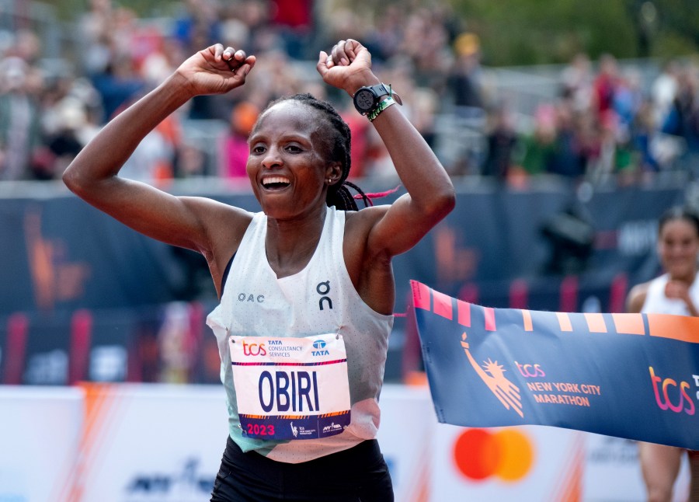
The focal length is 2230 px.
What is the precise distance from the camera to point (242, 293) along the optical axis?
7.11 meters

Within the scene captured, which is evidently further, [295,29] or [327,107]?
[295,29]

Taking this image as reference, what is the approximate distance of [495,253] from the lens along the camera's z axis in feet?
86.0

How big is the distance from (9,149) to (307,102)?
47.3 ft

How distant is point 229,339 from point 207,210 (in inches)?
23.2

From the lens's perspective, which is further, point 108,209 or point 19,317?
point 19,317

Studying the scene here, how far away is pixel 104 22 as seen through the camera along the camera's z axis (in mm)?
24578

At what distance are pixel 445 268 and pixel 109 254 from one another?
492 centimetres

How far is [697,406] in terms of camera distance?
7910mm

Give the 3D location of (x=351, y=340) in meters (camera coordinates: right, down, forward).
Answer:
(0.01, 0.28, 7.01)

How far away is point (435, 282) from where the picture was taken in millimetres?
24094

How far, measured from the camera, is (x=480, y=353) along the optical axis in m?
8.05

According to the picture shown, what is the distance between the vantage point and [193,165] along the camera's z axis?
23.4m

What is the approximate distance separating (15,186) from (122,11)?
25.7 feet

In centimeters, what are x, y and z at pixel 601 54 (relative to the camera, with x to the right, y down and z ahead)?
(641, -499, 5672)

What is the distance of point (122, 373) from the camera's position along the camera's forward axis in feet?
61.8

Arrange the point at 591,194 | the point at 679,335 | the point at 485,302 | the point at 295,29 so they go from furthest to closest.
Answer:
the point at 295,29 → the point at 591,194 → the point at 485,302 → the point at 679,335

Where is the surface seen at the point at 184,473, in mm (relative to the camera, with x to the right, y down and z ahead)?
(-914, 1232, 12336)

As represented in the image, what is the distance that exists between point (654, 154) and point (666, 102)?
2.81 meters

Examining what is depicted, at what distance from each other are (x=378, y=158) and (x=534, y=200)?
242cm

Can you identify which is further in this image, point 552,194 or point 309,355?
point 552,194

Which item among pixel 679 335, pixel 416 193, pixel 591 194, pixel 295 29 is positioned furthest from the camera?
pixel 295 29

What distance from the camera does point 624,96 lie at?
3700cm
